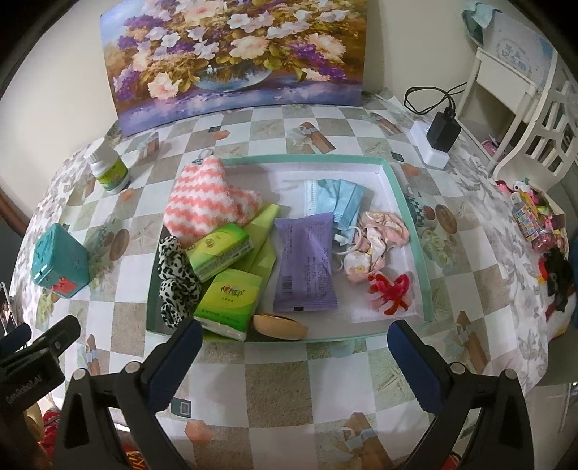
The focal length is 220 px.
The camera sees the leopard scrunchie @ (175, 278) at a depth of 185 millimetres.
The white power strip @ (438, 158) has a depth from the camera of 317 millimetres.
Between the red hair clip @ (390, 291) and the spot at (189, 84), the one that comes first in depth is the red hair clip @ (390, 291).
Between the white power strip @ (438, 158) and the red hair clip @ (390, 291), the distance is 295 millimetres.
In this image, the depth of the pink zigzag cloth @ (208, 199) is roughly 220 millimetres.
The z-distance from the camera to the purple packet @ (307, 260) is 217 millimetres.
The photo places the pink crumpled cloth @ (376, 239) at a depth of 224 millimetres.
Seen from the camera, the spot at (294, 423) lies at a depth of 166 millimetres.
